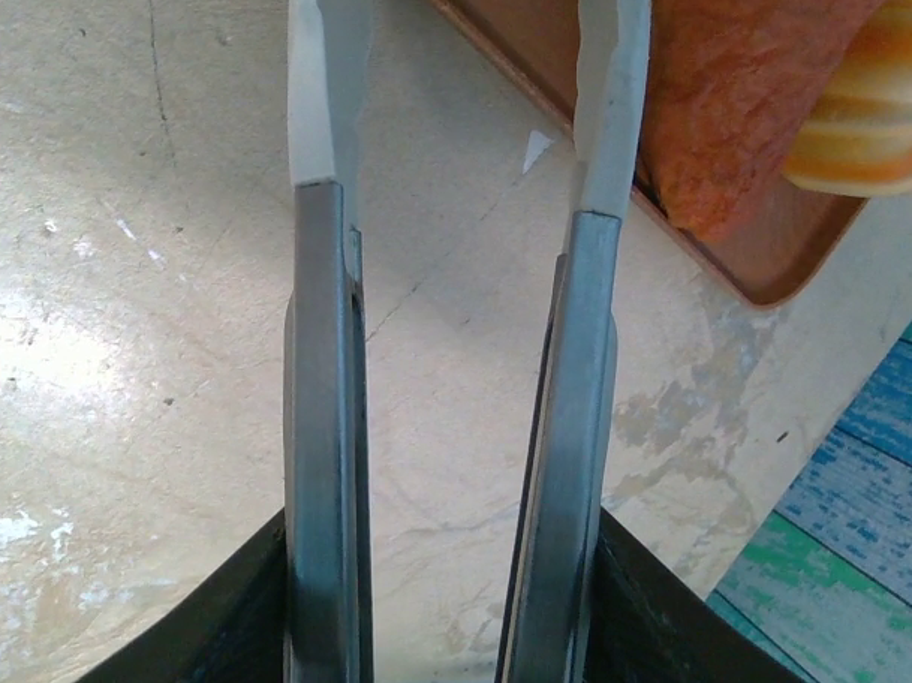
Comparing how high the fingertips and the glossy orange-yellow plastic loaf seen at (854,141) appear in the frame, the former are lower.
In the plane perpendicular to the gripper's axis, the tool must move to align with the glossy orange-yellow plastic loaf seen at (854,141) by 14.8 cm to the right and 3.7 cm up.
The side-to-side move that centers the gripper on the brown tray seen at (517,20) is 2.1 cm to the right.
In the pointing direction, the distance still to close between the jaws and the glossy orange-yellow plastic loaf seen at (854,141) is 14.9 cm.
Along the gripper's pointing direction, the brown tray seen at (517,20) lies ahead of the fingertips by 11.6 cm.
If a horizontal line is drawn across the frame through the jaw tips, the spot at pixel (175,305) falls above it.
